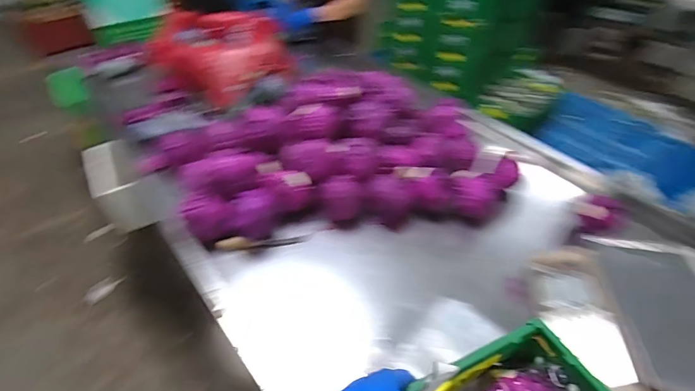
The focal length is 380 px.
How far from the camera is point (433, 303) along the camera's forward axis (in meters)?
0.853

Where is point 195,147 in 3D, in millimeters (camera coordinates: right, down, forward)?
(-443, -141, 1094)

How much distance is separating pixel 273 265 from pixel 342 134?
40.2cm

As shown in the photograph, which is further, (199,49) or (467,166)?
(199,49)

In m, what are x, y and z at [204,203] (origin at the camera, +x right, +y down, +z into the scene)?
(-0.337, 0.019, 0.883)

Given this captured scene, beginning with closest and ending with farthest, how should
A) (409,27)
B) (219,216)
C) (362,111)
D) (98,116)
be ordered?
(219,216) → (362,111) → (98,116) → (409,27)

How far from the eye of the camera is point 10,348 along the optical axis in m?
1.395

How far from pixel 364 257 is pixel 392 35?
2042 mm

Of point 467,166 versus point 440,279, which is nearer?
point 440,279

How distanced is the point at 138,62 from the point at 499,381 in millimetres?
1756

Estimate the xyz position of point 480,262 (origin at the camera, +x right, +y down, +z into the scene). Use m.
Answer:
(0.339, 0.170, 0.957)

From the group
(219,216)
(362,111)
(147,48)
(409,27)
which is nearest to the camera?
(219,216)

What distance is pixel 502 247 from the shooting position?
1005mm

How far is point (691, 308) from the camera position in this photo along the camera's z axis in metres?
0.757

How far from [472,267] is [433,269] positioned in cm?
10.2

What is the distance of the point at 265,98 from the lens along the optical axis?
129.2 cm

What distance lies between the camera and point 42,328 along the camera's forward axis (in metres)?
1.456

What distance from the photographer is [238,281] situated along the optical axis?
2.802ft

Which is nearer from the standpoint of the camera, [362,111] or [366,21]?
[362,111]

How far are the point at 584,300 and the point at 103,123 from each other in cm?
205.3

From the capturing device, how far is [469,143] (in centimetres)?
114.1

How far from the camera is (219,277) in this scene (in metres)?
0.846

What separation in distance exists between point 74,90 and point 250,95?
931 millimetres
